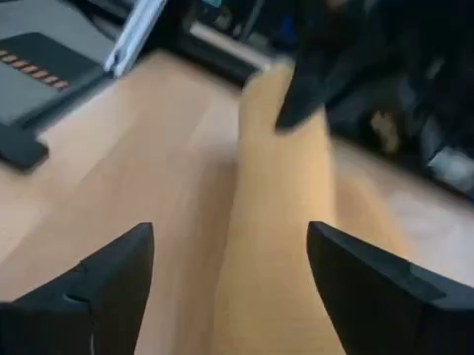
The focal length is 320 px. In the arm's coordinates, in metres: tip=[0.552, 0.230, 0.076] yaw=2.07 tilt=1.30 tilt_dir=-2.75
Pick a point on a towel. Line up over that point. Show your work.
Towel: at (286, 206)
Going straight down, the gripper lands at: (165, 335)
Offset right in the image ≈ 0.042 m
Offset up in the image ≈ 0.045 m
Image right, in the arm's axes = (cos(yaw), sin(yaw)) = (cos(2.07), sin(2.07)) = (-0.479, 0.878)
Image up, in the arm's axes = (-sin(yaw), cos(yaw)) = (-0.878, -0.479)
Move = offset right × image right + offset up × image up = 0.042 × (-0.479, 0.878) + 0.045 × (-0.878, -0.479) = (-0.060, 0.015) m
Target = tip + move = (0.552, 0.230) + (-0.060, 0.015) = (0.492, 0.245) m
Distance to move = √((-0.060)² + 0.015²) = 0.062 m
Lined up already (within 0.02 m)? 0.062 ≥ 0.02, so no
